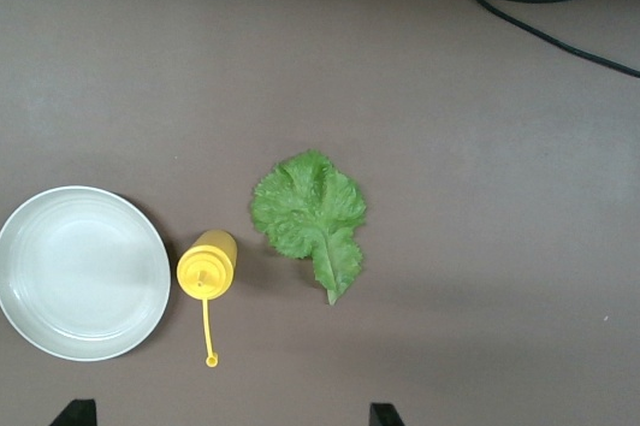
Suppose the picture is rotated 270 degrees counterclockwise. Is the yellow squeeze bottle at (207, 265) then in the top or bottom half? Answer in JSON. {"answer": "top"}
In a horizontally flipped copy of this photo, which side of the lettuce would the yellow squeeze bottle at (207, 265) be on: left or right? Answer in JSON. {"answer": "right"}
